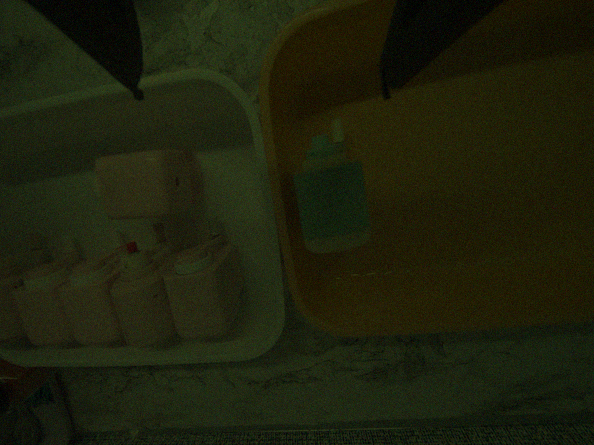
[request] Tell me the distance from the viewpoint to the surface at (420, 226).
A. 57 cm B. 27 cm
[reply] B. 27 cm
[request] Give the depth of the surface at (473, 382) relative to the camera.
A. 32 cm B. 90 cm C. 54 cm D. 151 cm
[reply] A. 32 cm
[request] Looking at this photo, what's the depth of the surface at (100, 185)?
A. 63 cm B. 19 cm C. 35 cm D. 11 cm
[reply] B. 19 cm
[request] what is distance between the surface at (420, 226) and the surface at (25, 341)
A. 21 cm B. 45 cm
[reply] B. 45 cm
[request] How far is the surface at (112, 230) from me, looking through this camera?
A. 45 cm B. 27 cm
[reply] B. 27 cm
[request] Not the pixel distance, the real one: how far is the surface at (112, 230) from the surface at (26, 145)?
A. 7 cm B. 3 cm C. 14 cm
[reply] C. 14 cm
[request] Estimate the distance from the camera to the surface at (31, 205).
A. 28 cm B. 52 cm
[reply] A. 28 cm
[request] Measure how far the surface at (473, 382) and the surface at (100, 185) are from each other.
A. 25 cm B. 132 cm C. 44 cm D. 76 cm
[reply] C. 44 cm
